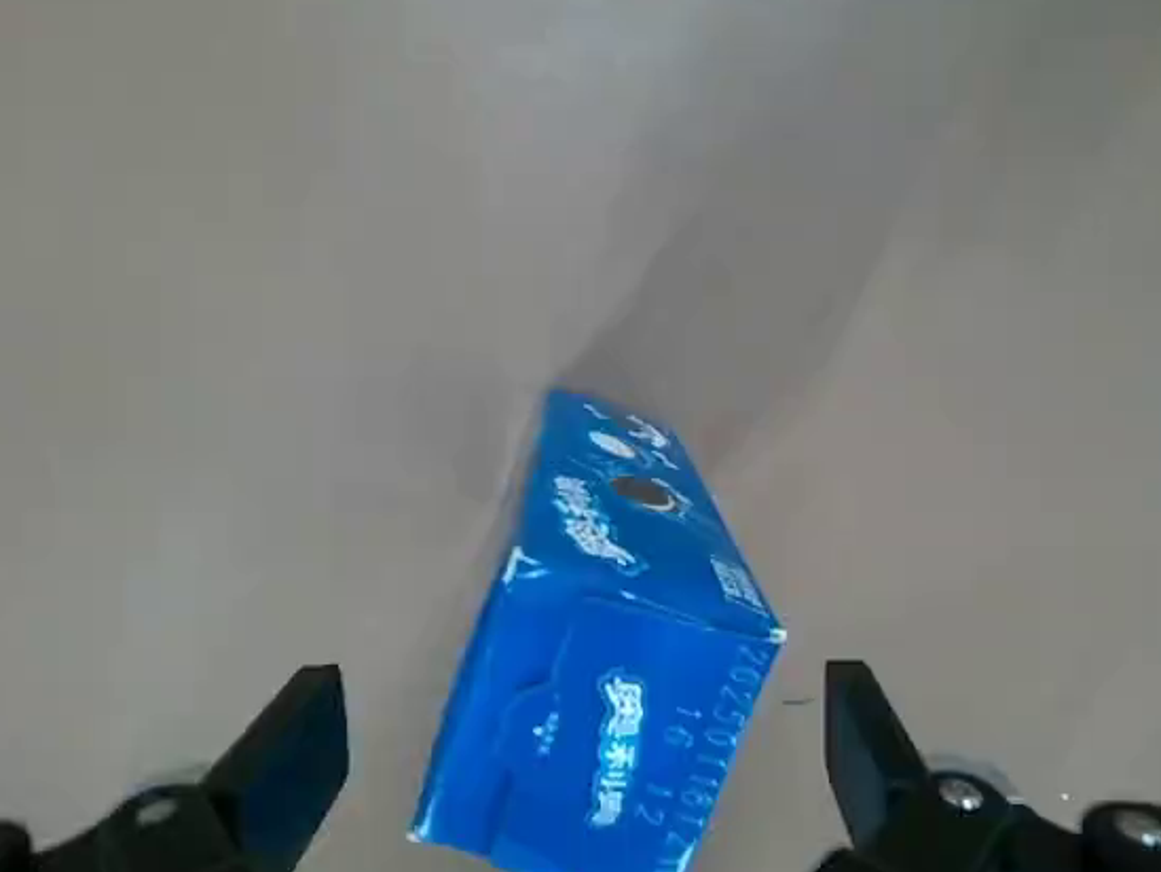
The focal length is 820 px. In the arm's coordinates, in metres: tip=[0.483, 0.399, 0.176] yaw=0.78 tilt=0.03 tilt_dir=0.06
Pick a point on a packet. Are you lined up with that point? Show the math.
Packet: at (614, 648)
Spot straight below the gripper: (592, 667)
Gap right in the image ≈ 0.004 m
Gap up in the image ≈ 0.009 m
Image right, in the arm's axes = (cos(yaw), sin(yaw)) = (cos(0.78), sin(0.78)) = (0.711, 0.703)
Image up, in the arm's axes = (-sin(yaw), cos(yaw)) = (-0.703, 0.711)
Move = gap right · image right + gap up · image up = 0.004 · (0.711, 0.703) + 0.009 · (-0.703, 0.711) = (-0.003, 0.009) m
Goal = tip + move = (0.483, 0.399) + (-0.003, 0.009) = (0.480, 0.408) m
Length of the move = √((-0.003)² + 0.009²) = 0.009 m
Lined up (within 0.02 m)? 0.009 < 0.02, so yes
